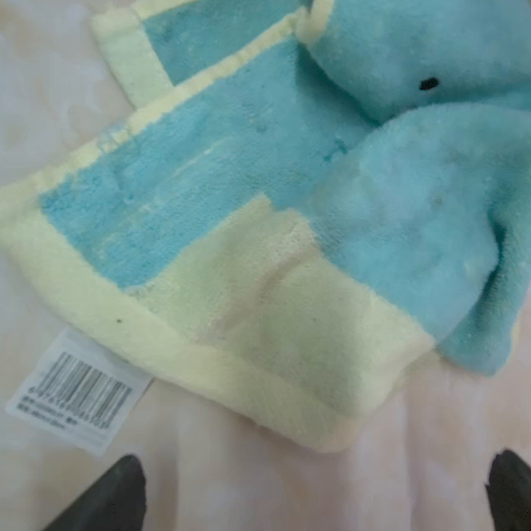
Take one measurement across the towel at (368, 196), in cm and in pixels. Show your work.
Actual size ≈ 19.2 cm
Endpoints: (94, 23), (524, 295)
Size in the image = √((524 - 94)² + (295 - 23)²) = 509 px
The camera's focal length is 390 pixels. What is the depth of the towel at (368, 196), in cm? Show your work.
Depth = focal length × actual size / size in the image = 390 × 19.2 / 509 = 14.7 cm
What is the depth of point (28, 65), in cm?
12.1
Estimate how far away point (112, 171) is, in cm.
12.8
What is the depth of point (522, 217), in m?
0.158
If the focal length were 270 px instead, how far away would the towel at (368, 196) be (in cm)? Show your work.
Depth = focal length × actual size / size in the image = 270 × 19.2 / 509 = 10.2 cm
